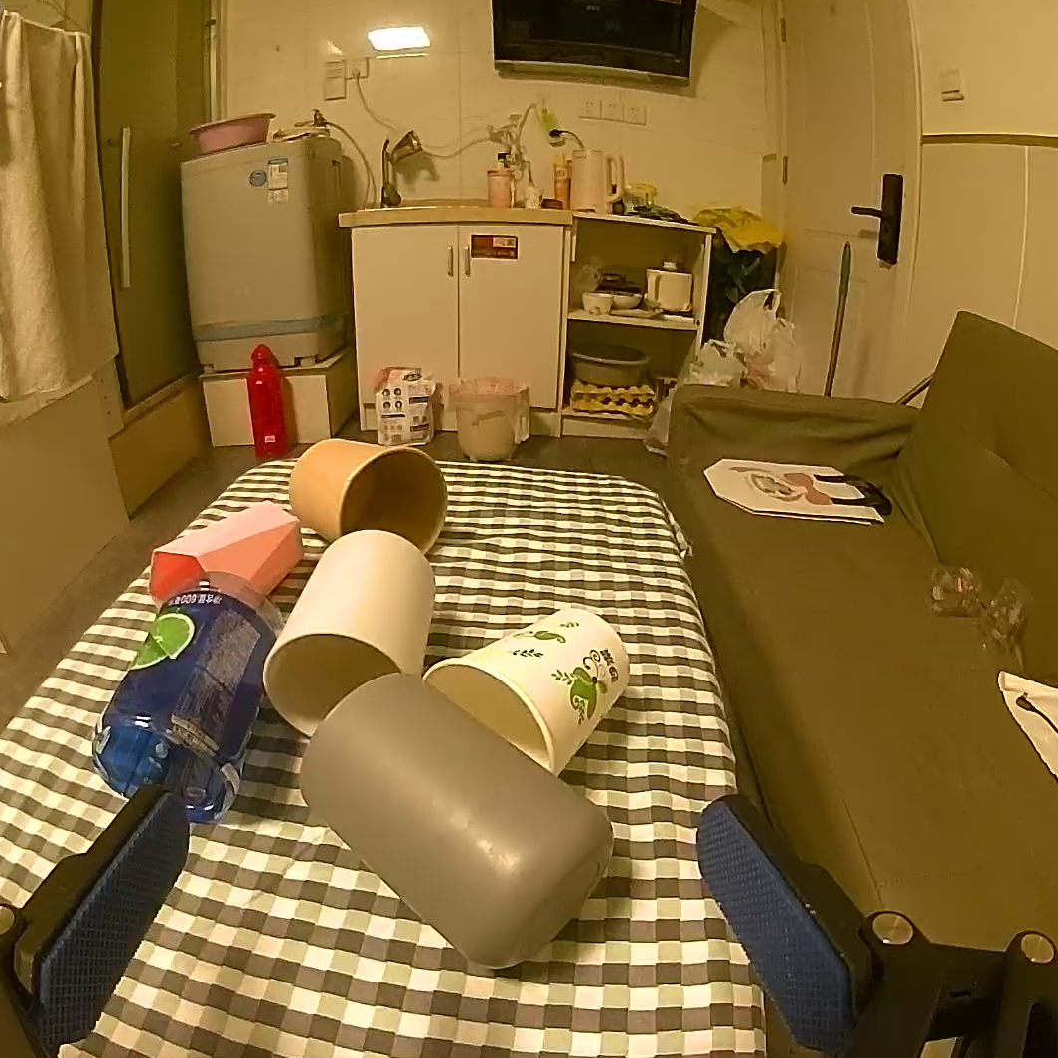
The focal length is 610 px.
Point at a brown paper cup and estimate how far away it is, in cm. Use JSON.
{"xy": [344, 484], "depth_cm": 37.4}
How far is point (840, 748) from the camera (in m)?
0.533
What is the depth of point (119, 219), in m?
1.322
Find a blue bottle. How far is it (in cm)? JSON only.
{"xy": [184, 708], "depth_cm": 22.6}
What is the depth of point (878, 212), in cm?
101.5
